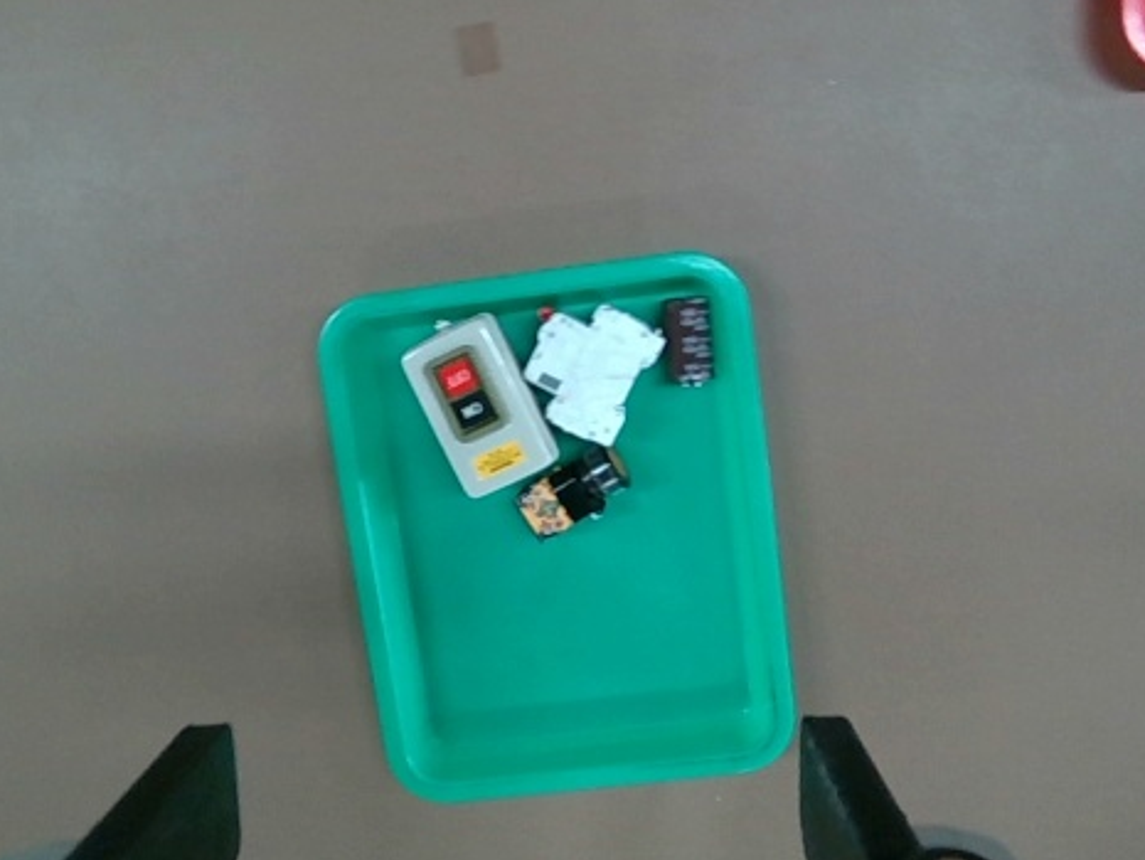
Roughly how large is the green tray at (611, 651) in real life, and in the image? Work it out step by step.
Actual span ≈ 32.8 cm
Opposite edges: (527, 275), (594, 785)
Span in the image = √((594 − 527)² + (785 − 275)²) = 514 px
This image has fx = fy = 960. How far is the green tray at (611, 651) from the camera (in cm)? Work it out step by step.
Depth = focal length × actual span / span in the image = 960 × 32.8 / 514 = 61.3 cm
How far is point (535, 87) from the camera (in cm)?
57.7
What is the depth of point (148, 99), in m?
0.590
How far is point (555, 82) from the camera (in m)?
0.576
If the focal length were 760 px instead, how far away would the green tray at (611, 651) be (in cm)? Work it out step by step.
Depth = focal length × actual span / span in the image = 760 × 32.8 / 514 = 48.5 cm
